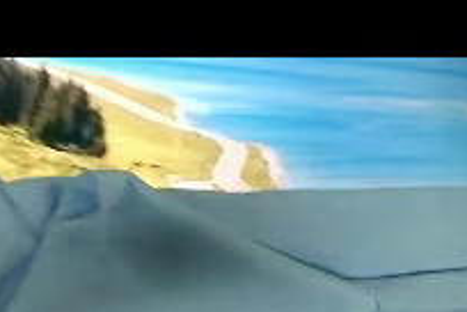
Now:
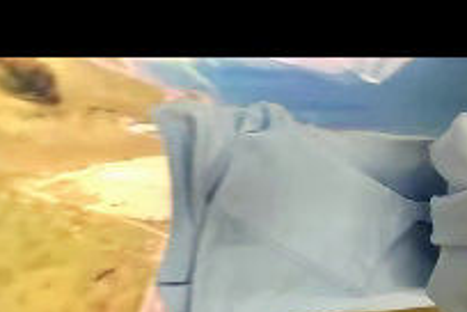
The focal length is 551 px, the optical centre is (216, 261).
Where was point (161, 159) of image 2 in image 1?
hidden
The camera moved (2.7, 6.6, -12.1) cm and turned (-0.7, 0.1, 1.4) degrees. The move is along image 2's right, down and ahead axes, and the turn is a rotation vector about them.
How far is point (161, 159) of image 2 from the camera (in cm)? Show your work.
Same point in image 1: hidden, so can't triangulate
Depth ≈ 46.7 cm
